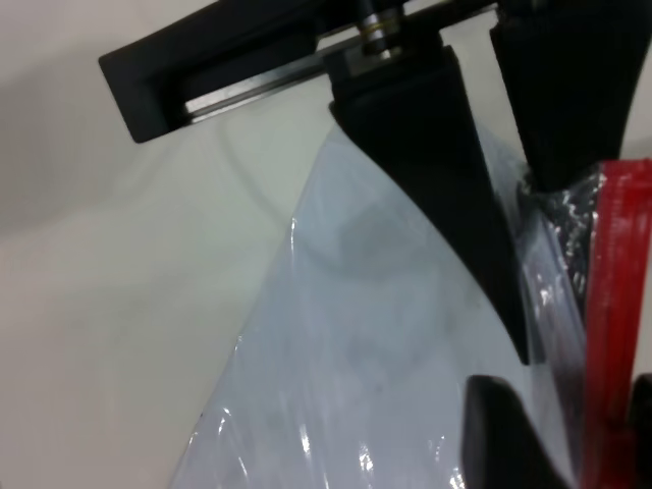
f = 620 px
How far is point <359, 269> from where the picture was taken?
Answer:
approximately 285 mm
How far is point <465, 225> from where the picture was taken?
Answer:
approximately 128 mm
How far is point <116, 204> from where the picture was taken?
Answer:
approximately 341 mm
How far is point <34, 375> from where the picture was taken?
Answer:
approximately 327 mm
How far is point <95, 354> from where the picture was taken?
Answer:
approximately 318 mm
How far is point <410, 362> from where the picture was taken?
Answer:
approximately 265 mm
